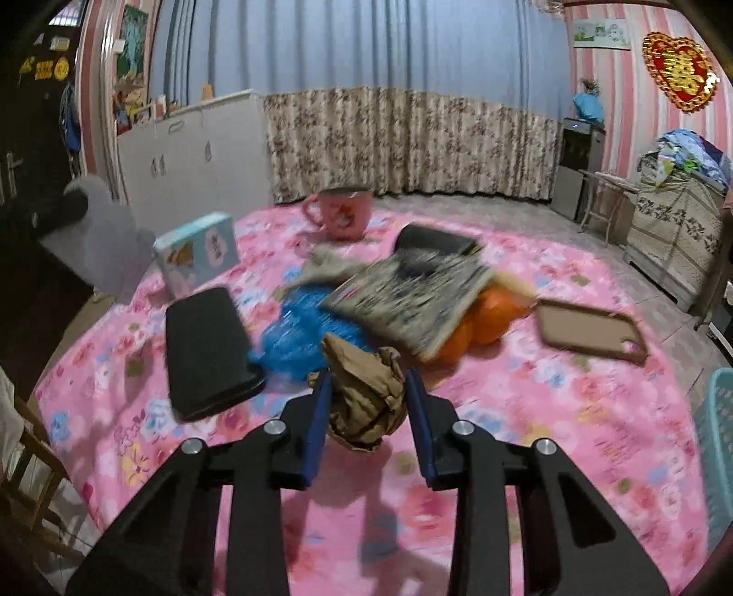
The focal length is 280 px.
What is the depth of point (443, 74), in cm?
174.1
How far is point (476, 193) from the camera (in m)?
2.546
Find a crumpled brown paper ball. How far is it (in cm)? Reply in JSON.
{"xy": [364, 397], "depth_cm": 11.2}
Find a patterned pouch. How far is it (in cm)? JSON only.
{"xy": [412, 298], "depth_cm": 20.0}
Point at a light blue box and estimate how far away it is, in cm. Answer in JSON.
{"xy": [197, 257], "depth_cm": 30.0}
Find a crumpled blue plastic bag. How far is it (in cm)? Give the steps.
Pixel: (298, 335)
Opposite edges: (250, 357), (338, 316)
Size in the image = sqrt((338 - 250)^2 + (357 - 316)^2) = 97 px
Actual size: about 7.4 cm
Depth = focal length * actual size / size in the image = 280 * 7.4 / 97 = 21.4 cm
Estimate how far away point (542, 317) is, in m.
0.253
